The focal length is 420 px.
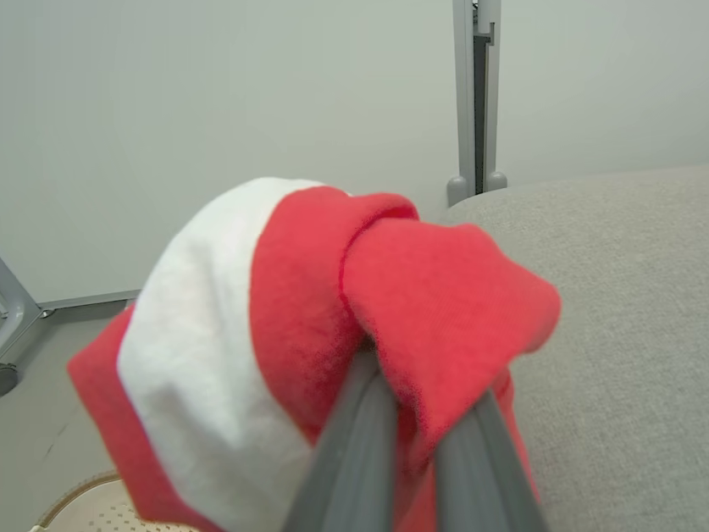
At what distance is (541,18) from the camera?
607 mm

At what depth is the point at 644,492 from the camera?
0.187 m

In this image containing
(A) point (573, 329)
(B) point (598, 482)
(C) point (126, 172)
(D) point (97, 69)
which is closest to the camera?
(B) point (598, 482)

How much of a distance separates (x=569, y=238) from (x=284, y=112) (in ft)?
1.767

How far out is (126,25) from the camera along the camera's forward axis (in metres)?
0.660

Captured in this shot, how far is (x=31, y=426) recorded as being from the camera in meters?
0.805

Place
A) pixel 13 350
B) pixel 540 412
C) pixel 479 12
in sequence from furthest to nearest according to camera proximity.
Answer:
pixel 13 350 → pixel 479 12 → pixel 540 412

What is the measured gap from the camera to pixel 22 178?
815 mm

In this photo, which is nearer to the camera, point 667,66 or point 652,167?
point 667,66

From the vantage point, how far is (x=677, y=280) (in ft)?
0.911

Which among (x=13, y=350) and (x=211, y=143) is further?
(x=13, y=350)

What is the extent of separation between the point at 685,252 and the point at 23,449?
1.001 metres

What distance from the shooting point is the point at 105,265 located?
36.49 inches

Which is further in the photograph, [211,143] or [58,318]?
[58,318]

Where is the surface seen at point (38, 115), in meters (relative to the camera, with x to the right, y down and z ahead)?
(-0.519, -0.249, 0.746)

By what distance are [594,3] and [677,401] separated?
64.2 cm

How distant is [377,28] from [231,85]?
25.3cm

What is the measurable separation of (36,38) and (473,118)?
695 millimetres

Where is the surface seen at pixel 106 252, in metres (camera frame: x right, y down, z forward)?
(-0.496, -0.027, 0.908)

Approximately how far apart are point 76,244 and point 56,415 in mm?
324

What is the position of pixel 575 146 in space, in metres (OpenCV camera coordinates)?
(0.412, -0.225, 0.724)

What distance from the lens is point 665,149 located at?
2.332 feet

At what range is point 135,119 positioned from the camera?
743mm
